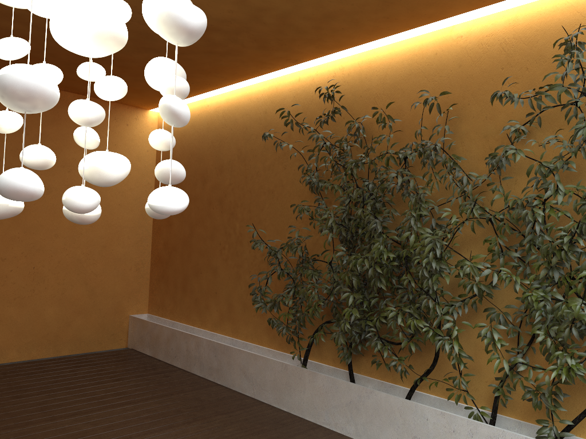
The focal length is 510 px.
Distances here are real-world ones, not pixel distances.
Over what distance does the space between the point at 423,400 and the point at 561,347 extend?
103 cm

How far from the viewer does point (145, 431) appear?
3.65 meters

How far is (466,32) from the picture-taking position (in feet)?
11.5

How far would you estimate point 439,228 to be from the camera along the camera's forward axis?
3.38 metres

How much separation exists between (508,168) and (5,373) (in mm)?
4862

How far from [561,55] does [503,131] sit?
1.77 feet

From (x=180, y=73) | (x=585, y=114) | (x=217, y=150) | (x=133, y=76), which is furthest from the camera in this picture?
(x=217, y=150)

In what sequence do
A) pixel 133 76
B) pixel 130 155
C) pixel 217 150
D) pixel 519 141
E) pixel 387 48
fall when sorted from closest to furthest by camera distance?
pixel 519 141
pixel 387 48
pixel 133 76
pixel 217 150
pixel 130 155

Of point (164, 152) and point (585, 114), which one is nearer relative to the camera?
point (585, 114)

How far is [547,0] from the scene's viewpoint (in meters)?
3.12

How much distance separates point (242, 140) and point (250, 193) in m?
0.58

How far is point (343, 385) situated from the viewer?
12.5 ft

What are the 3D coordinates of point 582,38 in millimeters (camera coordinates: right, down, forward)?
(1690, -1061, 2965)

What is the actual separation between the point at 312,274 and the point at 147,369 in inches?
98.0

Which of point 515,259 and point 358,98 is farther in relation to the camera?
point 358,98

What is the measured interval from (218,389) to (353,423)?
1.53 meters

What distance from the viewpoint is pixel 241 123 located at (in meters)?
5.28

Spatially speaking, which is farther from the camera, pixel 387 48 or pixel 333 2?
pixel 387 48

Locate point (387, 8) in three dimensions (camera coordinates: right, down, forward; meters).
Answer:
(0.63, -1.40, 3.37)

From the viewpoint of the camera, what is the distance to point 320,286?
12.2ft

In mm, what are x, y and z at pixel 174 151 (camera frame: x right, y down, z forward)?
(-1458, -839, 6230)

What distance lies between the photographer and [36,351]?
5564 millimetres

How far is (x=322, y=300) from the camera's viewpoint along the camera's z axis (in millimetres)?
3659
